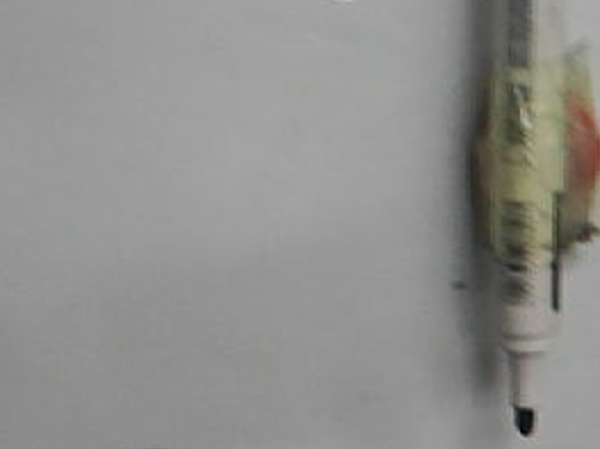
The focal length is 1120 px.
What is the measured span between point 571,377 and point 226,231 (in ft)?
0.301

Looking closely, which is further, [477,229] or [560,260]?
[477,229]

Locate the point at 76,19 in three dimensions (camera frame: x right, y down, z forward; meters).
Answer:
(-0.046, -0.043, 0.247)

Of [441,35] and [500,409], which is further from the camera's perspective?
[500,409]

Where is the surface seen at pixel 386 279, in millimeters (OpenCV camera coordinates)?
(20, 13, 263)

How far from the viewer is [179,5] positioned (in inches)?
9.71

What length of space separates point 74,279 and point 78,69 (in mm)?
46

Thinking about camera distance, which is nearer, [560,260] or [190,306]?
[560,260]

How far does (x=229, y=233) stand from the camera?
25.9cm

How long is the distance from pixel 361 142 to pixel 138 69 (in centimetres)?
5.1

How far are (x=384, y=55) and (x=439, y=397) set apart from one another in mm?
84

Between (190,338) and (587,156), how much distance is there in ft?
0.326

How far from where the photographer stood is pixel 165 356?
0.264m

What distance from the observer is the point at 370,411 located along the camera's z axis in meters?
0.271

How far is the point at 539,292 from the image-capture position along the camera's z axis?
0.783 feet

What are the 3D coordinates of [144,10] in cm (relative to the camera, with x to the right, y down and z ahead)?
(-3.2, -4.6, 24.7)

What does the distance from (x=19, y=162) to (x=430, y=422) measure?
0.111 meters

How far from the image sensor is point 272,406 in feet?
0.882

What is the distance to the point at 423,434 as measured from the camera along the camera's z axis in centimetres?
27.4

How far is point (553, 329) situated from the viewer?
242 millimetres

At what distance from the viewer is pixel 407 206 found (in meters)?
0.260
